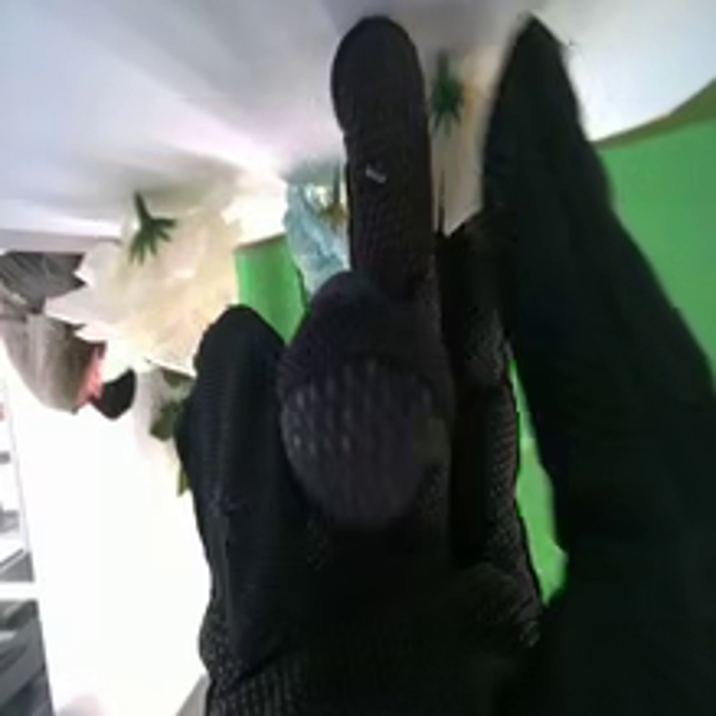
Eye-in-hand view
pixel x=119, y=449 z-depth: 2.60 meters
camera-to-pixel x=155, y=384 distance: 2.66 meters
line length pixel x=80, y=459 to pixel x=27, y=423: 0.40 meters
pixel x=27, y=423 range from camera: 2.61 meters
pixel x=70, y=443 depth estimate: 2.60 meters
pixel x=70, y=443 → pixel x=83, y=485 length: 0.19 meters
